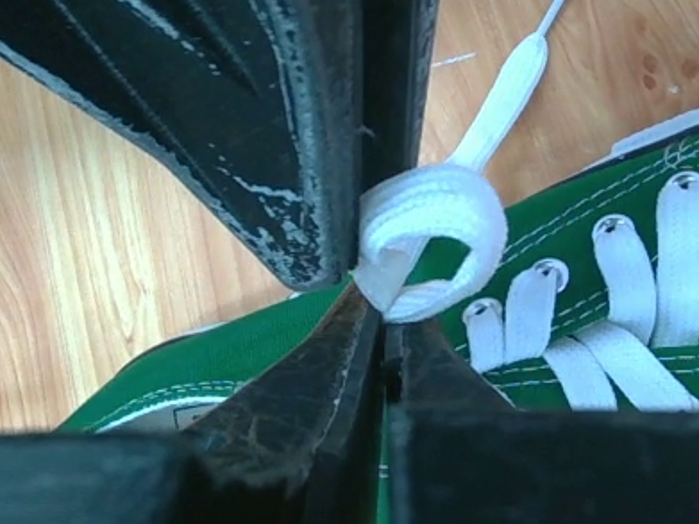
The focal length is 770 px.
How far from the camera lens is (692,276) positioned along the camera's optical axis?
155mm

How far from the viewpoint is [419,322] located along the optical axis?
0.119m

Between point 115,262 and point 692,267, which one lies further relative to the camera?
point 115,262

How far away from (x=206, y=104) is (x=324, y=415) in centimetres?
4.0

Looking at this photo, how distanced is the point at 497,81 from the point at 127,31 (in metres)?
0.149

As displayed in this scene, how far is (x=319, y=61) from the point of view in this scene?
78 millimetres

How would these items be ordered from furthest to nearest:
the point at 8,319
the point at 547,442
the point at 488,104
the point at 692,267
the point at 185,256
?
the point at 8,319
the point at 185,256
the point at 488,104
the point at 692,267
the point at 547,442

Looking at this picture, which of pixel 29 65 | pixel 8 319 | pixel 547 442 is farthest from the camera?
pixel 8 319

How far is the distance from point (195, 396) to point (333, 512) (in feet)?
0.411

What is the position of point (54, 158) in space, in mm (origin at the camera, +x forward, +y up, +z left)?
(289, 39, 107)

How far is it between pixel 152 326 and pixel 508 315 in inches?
5.80

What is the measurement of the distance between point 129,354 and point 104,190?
2.31 inches

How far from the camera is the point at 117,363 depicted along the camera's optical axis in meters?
0.277

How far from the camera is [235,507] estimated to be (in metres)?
0.047

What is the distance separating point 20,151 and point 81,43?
0.218 meters

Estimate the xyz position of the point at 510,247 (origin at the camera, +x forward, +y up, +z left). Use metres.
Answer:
(0.178, 0.003, -0.038)

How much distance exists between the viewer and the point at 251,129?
9.4cm

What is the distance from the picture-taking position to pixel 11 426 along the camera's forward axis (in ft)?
0.969

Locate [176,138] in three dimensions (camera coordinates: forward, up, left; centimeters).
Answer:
(10.4, 1.7, 2.3)

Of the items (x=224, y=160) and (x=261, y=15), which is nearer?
(x=261, y=15)

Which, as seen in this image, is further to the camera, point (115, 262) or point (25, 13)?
point (115, 262)

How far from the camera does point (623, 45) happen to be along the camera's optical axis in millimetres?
208

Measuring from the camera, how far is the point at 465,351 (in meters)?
0.165
